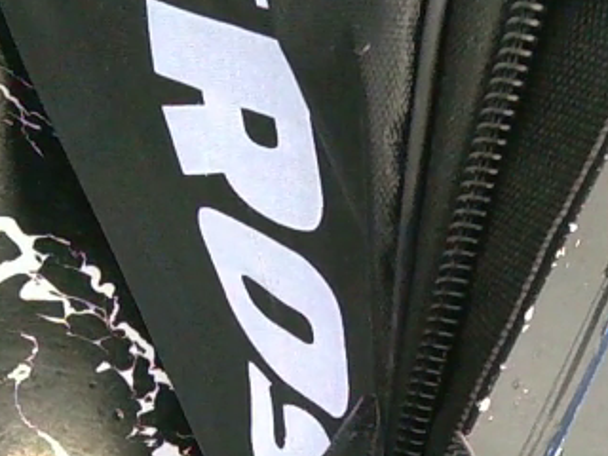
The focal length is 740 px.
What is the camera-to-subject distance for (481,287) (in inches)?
3.52

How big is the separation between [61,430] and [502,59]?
0.718ft

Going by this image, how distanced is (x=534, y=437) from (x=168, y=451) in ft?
0.63

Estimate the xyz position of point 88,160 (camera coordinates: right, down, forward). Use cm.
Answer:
(-6.6, -2.0, 24.5)

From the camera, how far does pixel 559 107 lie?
0.08 meters

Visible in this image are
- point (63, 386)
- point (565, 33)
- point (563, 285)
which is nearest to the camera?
point (565, 33)

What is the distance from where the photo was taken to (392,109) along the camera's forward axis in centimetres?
9.6

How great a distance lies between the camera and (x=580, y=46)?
7.9 centimetres

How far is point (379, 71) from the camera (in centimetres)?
9.8

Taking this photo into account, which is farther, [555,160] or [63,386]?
[63,386]

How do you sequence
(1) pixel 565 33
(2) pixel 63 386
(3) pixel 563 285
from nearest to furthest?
(1) pixel 565 33
(2) pixel 63 386
(3) pixel 563 285

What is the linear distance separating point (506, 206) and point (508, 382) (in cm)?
28.5

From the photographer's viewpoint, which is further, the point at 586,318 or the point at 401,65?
the point at 586,318

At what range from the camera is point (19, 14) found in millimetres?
236

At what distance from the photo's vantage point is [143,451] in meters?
0.27

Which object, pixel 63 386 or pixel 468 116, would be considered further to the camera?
pixel 63 386

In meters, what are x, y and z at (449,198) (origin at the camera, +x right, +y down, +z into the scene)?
(0.018, -0.004, 0.090)

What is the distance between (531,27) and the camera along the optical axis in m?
0.08

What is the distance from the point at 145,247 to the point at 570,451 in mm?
258

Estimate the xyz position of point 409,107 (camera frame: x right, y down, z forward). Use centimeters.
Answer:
(1.3, -1.5, 9.5)

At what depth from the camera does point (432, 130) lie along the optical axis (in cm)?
9.3
